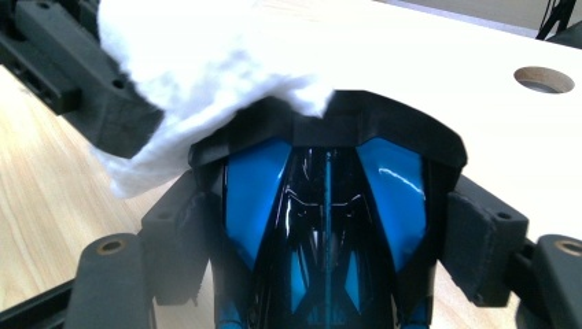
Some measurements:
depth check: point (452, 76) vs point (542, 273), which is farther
Point (452, 76).

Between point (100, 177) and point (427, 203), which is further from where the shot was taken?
Point (100, 177).

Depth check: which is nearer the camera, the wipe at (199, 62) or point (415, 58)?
The wipe at (199, 62).

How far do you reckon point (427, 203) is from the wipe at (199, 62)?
~66 millimeters.

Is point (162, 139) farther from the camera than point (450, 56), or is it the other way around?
Point (450, 56).

